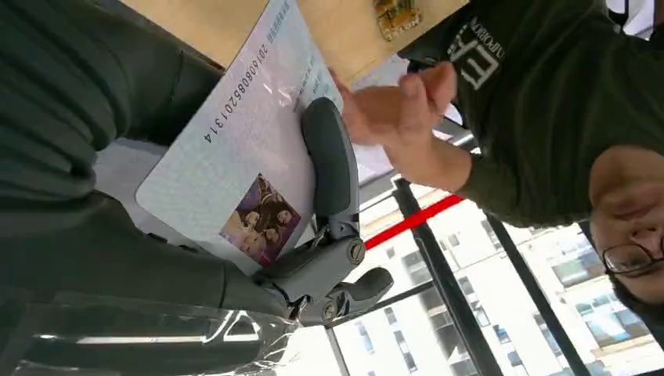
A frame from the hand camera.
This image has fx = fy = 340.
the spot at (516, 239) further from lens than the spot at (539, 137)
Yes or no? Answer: Yes.
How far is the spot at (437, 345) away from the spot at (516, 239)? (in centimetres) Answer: 131 cm.
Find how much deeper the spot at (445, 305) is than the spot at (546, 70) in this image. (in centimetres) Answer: 269 cm.
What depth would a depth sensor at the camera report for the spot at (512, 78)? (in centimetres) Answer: 72 cm.
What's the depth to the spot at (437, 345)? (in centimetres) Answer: 332 cm.
